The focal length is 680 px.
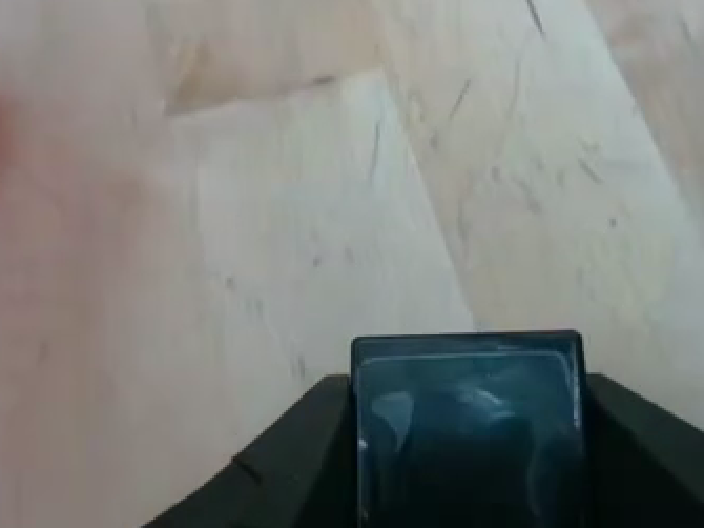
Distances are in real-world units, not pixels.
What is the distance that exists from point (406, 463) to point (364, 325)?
1.19 inches

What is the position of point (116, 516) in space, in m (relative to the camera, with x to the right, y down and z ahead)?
(-0.036, 0.039, 0.106)

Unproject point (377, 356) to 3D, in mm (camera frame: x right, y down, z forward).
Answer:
(4, 13, 95)

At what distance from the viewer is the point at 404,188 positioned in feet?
0.406

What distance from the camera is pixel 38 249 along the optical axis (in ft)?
0.411

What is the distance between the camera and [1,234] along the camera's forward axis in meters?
0.126

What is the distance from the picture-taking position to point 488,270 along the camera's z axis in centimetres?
11.6

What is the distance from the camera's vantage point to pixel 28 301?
0.122m

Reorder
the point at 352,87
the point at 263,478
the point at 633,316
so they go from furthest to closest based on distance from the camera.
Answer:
the point at 352,87, the point at 633,316, the point at 263,478

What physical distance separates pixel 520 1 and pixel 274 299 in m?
0.079

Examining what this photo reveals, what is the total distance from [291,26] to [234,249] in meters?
0.049

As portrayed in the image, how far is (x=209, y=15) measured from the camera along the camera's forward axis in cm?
14.2

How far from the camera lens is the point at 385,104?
131 mm

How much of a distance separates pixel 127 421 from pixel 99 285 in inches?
0.98

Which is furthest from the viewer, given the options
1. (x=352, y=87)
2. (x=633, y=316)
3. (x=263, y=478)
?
(x=352, y=87)

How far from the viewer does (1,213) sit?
12.8 centimetres

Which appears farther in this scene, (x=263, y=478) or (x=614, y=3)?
(x=614, y=3)

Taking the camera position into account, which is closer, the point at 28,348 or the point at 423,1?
the point at 28,348

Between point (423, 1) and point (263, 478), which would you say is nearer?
point (263, 478)

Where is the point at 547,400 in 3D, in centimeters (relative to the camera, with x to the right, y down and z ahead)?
(2.7, 1.9, 9.0)

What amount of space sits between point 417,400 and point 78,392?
0.191ft

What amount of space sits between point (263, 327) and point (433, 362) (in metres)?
0.035

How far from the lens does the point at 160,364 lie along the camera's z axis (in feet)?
0.379
